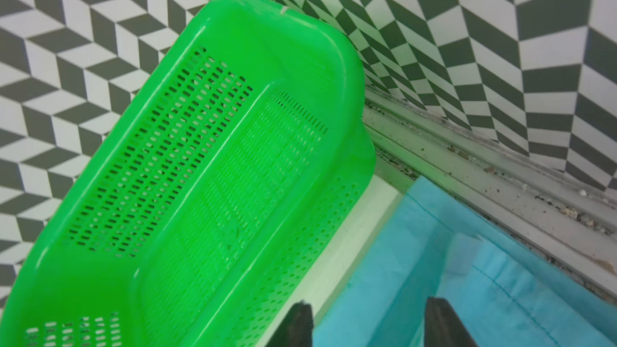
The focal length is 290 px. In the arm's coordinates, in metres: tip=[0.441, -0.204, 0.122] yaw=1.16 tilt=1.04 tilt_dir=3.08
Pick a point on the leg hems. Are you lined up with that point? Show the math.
Leg hems: pixel (499, 300)
Going straight down, the gripper lands at: (440, 307)
Gap right in the picture: about 0.032 m
Gap up in the picture: about 0.003 m
Picture right, in the arm's axes = (cos(yaw), sin(yaw)) = (cos(1.16), sin(1.16)) = (0.399, 0.917)
Picture up, in the arm's axes = (-sin(yaw), cos(yaw)) = (-0.917, 0.399)
Move = gap right * picture right + gap up * picture up = 0.032 * (0.399, 0.917) + 0.003 * (-0.917, 0.399) = (0.010, 0.031) m
New position = tip + move = (0.441, -0.204) + (0.010, 0.031) = (0.451, -0.173) m
Distance to move = sqrt(0.010^2 + 0.031^2) = 0.033 m
Lined up (within 0.02 m)? 0.033 >= 0.02, so no
